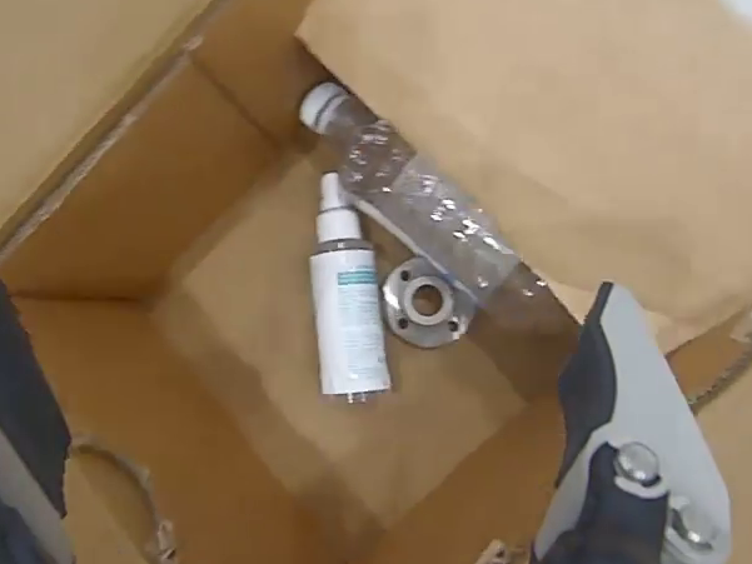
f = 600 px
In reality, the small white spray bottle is 40 mm wide.
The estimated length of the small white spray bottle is 135 mm.
